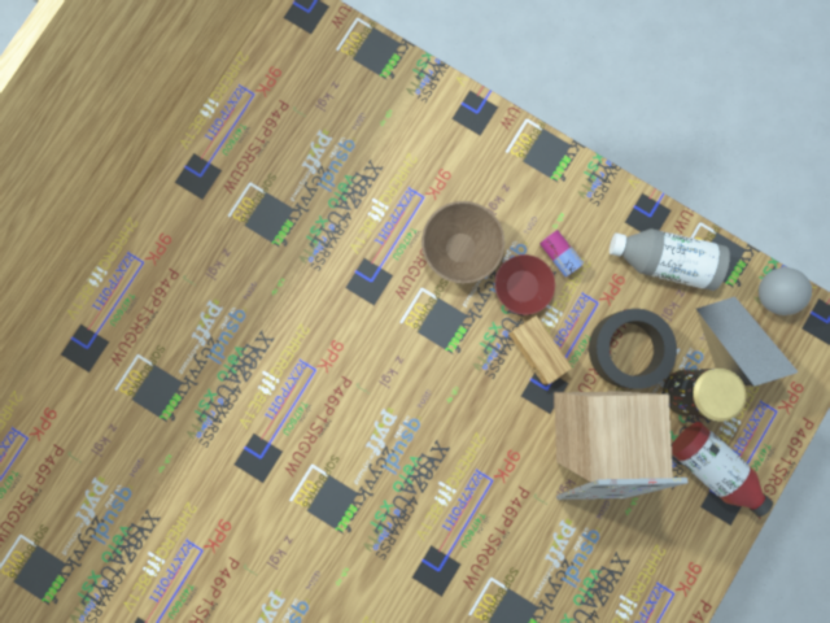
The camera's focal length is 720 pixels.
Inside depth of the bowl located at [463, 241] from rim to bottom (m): 0.05 m
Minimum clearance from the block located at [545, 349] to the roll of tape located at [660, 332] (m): 0.04 m
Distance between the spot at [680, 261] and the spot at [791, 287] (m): 0.15 m
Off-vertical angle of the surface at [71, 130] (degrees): 0 deg
